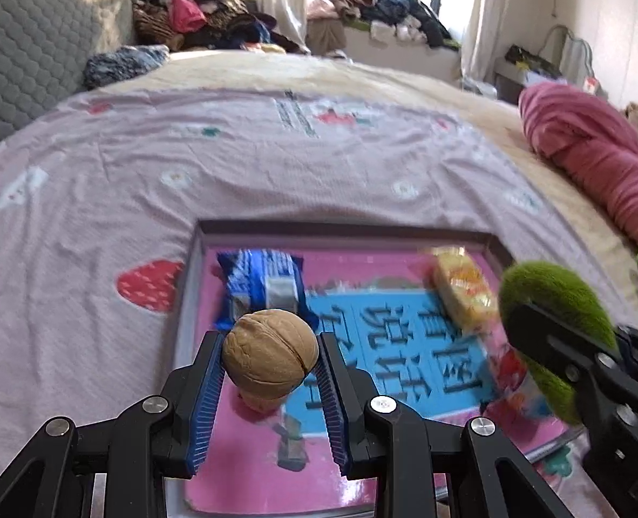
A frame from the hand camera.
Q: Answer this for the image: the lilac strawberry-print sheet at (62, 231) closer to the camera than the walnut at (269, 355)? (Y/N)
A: N
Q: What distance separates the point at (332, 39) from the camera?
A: That's 84.0 inches.
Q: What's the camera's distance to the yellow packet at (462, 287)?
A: Maybe 10.4 inches.
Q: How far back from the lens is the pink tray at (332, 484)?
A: Maybe 6.3 inches.
